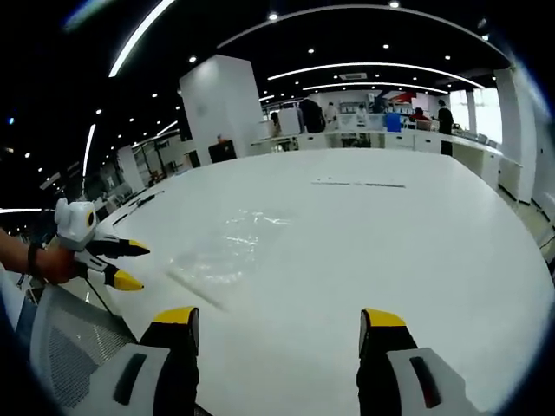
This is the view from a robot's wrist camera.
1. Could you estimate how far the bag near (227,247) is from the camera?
The bag near (227,247) is at a depth of 33.9 centimetres.
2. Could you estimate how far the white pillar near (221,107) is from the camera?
The white pillar near (221,107) is at a depth of 207.9 centimetres.
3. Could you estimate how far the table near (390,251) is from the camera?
The table near (390,251) is at a depth of 24.1 centimetres.
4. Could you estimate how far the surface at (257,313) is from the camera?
The surface at (257,313) is at a depth of 20.2 centimetres.
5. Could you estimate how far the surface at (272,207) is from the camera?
The surface at (272,207) is at a depth of 45.3 centimetres.
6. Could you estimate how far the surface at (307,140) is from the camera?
The surface at (307,140) is at a depth of 213.0 centimetres.
